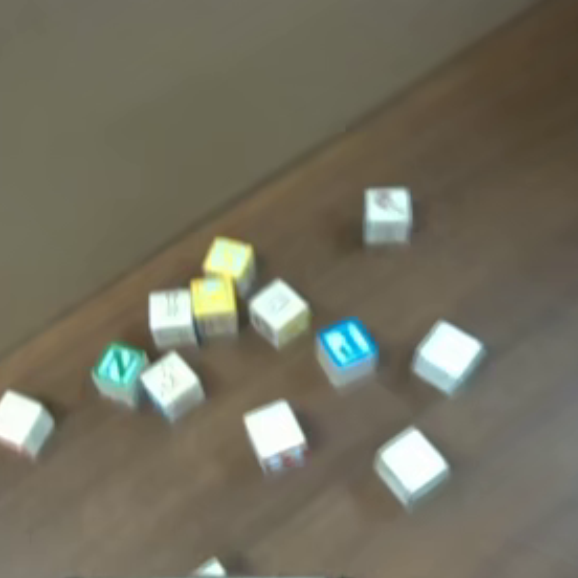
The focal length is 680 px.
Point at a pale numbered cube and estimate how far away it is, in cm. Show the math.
Position in the image: (17, 426)
Edges: (7, 447), (33, 401)
Apparent size = sqrt((33 - 7)^2 + (447 - 401)^2) = 53 px
Physical size: about 3.5 cm
Depth = focal length * physical size / apparent size = 680 * 3.5 / 53 = 44.9 cm
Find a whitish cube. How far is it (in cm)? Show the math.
Position in the image: (390, 197)
Edges: (388, 187), (388, 243)
Apparent size = 243 - 187 = 56 px
Physical size: about 4.1 cm
Depth = focal length * physical size / apparent size = 680 * 4.1 / 56 = 49.8 cm
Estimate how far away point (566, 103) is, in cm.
55.8
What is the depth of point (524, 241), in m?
0.504
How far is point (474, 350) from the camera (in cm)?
43.9
